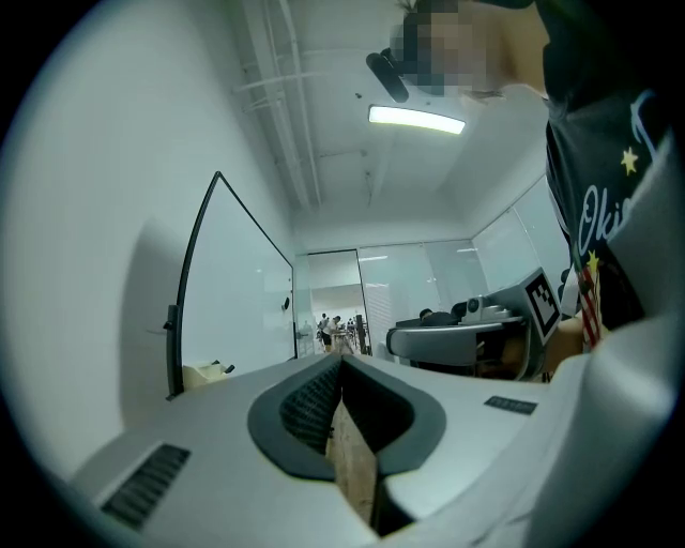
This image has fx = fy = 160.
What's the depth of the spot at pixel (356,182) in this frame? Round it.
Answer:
~2.3 metres.
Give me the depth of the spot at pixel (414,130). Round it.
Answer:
~1.5 metres.
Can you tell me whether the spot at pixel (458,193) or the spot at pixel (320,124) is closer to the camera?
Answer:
The spot at pixel (320,124).
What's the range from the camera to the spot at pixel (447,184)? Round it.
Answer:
~2.4 metres.
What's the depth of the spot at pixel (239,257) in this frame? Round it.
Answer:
~0.6 metres.
